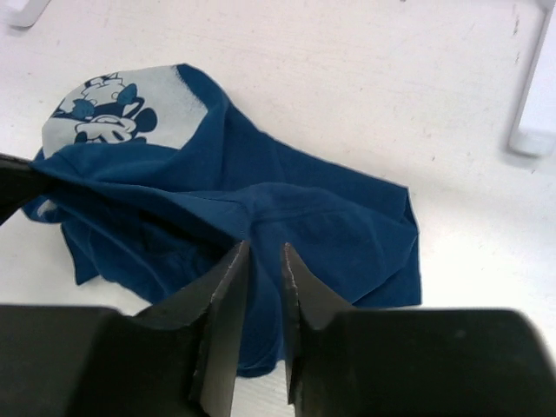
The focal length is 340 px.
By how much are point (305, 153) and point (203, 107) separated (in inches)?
3.84

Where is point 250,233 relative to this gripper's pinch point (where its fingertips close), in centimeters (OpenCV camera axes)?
(-1.4, -0.2, 10.0)

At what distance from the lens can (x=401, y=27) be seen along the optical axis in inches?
13.68

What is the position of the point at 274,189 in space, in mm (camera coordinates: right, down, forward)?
(-3, -19, 266)

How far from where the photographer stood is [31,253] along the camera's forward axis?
0.351 meters

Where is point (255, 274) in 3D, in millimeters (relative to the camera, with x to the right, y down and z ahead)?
(-16, 44, 242)

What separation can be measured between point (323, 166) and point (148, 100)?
171 millimetres

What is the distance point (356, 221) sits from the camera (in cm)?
26.1

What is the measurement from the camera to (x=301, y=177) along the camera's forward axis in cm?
30.1

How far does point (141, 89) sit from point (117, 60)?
122mm

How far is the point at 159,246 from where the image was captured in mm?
252

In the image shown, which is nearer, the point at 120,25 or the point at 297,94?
the point at 297,94

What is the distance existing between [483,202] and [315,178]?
0.147 metres

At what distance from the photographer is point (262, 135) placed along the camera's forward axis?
30.6 centimetres

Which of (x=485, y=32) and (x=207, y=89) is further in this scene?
(x=485, y=32)

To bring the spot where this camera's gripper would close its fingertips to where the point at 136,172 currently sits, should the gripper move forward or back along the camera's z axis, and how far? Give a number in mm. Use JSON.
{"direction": "forward", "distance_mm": 91}

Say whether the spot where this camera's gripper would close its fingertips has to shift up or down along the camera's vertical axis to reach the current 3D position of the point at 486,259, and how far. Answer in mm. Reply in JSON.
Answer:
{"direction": "down", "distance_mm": 22}

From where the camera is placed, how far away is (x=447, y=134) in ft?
1.025

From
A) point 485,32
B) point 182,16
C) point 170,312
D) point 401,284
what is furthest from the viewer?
point 182,16

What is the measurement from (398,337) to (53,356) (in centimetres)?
3.4

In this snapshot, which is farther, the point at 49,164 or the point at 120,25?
the point at 120,25

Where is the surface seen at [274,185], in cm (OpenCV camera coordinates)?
(-0.3, -2.2, 26.9)

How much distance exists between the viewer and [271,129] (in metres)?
0.343

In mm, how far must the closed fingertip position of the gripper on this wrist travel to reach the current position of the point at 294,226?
112

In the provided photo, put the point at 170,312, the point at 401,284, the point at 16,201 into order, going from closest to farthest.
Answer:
the point at 170,312, the point at 16,201, the point at 401,284

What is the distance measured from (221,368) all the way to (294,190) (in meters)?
0.212

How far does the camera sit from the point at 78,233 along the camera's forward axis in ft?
0.968
